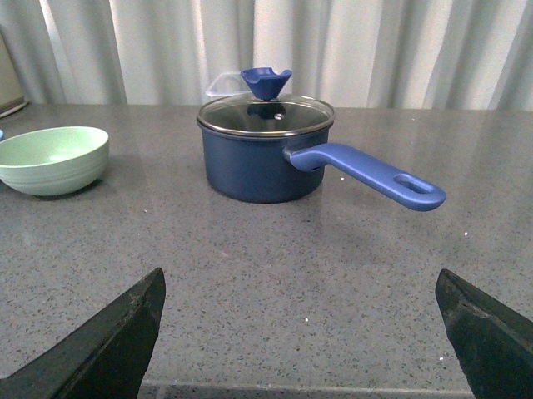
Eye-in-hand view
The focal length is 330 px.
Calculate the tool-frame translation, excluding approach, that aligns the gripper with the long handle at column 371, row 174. 70 mm right and 36 mm down
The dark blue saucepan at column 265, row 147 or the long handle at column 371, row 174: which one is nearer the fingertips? The long handle
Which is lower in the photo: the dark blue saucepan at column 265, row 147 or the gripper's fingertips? The gripper's fingertips
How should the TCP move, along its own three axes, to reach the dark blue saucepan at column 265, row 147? 11 mm left, 55 mm down and 258 mm forward
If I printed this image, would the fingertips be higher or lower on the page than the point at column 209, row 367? Higher
